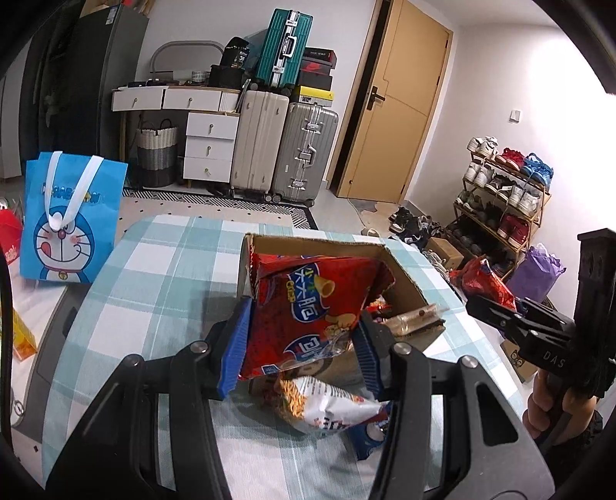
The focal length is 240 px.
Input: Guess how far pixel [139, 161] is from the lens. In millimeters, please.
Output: around 1398 mm
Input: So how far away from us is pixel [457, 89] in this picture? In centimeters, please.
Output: around 177.3 cm
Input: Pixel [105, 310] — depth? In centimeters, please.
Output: around 23.5 cm
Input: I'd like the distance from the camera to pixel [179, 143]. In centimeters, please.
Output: around 153.5 cm
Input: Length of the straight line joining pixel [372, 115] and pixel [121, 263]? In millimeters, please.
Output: around 2182 mm
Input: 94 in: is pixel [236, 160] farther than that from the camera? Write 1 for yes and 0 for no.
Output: 0
